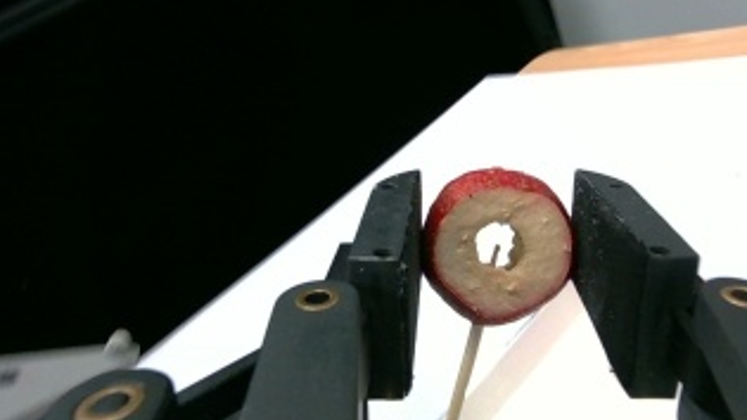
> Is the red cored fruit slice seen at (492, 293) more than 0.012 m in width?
Yes
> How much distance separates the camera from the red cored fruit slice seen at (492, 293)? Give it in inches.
3.2 in
